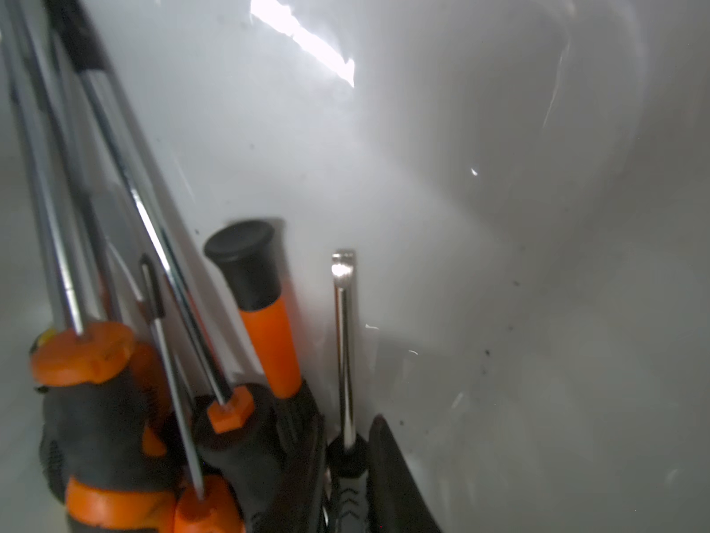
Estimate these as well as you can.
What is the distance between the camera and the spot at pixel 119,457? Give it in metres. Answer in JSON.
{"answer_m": 0.081}
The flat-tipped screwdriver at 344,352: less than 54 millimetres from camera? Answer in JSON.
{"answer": false}
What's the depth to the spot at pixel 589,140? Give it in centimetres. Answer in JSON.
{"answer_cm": 6.3}
